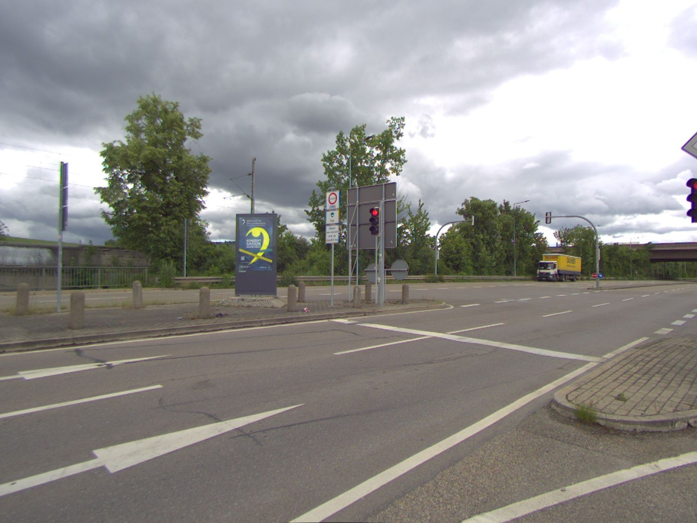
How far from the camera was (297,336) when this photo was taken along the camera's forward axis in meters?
8.53

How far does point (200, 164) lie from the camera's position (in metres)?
25.3

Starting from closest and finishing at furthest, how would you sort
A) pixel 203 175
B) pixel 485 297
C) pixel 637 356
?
pixel 637 356 < pixel 485 297 < pixel 203 175

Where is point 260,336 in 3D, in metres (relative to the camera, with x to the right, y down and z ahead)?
(-1.76, 1.43, 8.47)

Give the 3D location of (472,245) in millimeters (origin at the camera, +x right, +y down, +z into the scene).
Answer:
(15833, -2014, 55342)

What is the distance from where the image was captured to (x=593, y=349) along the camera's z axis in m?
7.85

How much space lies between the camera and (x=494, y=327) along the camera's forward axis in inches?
414

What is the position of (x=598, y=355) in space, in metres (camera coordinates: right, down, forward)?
(4.21, 1.52, 7.34)

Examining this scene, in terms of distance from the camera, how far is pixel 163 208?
24197 mm

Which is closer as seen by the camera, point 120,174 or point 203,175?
point 120,174

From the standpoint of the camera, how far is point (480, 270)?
55426 mm

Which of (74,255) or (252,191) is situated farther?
(252,191)

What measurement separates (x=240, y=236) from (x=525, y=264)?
209 ft

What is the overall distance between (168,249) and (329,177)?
16.4m

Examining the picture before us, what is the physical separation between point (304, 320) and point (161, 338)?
3.74m

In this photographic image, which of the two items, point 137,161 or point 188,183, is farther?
point 188,183

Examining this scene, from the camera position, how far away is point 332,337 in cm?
859

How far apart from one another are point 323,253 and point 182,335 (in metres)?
25.7

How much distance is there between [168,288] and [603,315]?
17693 mm

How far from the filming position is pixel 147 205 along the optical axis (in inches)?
910

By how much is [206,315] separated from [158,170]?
740 inches

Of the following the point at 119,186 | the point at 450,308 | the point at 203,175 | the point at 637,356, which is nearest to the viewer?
the point at 637,356

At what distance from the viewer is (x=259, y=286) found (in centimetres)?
1413
